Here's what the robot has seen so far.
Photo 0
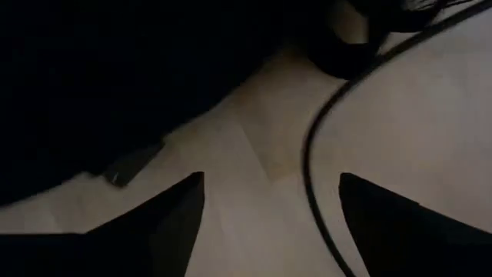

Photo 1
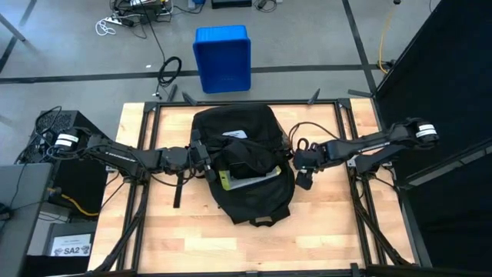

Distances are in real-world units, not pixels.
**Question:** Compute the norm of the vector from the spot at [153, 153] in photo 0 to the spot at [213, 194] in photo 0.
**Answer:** A string stretched from the spot at [153, 153] in photo 0 to the spot at [213, 194] in photo 0 would measure 4.5 centimeters.

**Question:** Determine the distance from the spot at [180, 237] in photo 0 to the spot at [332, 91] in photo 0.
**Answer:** The real-world distance between the spot at [180, 237] in photo 0 and the spot at [332, 91] in photo 0 is approximately 12.5 centimeters.

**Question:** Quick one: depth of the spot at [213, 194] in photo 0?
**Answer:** The photo places the spot at [213, 194] in photo 0 at a depth of 15.8 centimeters.

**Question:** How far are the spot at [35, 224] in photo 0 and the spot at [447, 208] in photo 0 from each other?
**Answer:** In the real scene, the spot at [35, 224] in photo 0 and the spot at [447, 208] in photo 0 are separated by 26.6 centimeters, point to point.

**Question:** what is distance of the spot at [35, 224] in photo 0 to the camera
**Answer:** The spot at [35, 224] in photo 0 sits 15.6 centimeters from the camera.

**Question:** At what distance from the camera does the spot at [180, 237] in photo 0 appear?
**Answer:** The range from the camera to the spot at [180, 237] in photo 0 is 7.6 centimeters.

